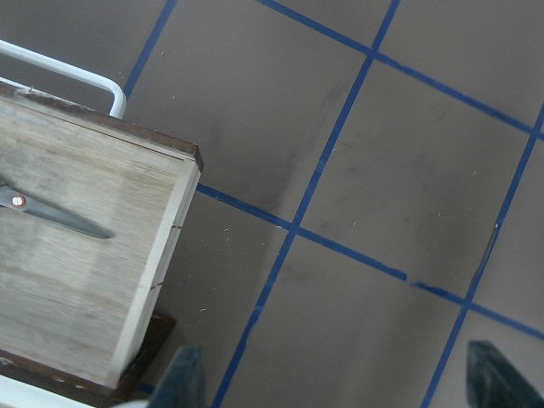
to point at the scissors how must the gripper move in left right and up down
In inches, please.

Shift 10.0 inches to the left and 1.3 inches up.

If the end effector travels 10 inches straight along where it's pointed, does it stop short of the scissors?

No

